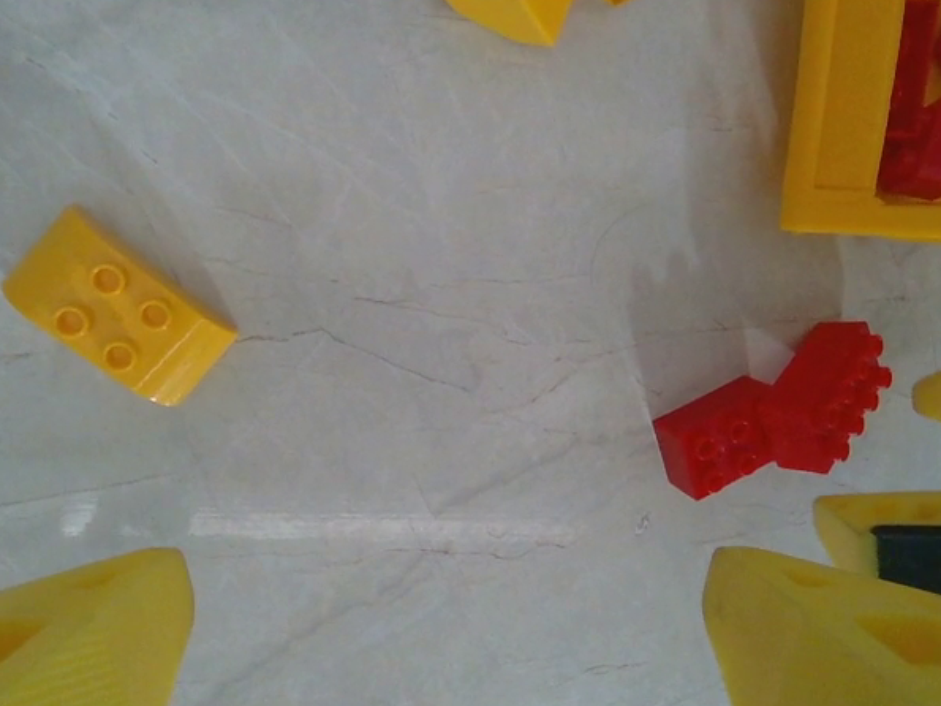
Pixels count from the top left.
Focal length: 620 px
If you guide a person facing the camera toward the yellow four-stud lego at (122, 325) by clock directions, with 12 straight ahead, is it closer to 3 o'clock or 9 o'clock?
3 o'clock
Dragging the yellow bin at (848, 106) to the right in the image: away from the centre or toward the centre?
away from the centre
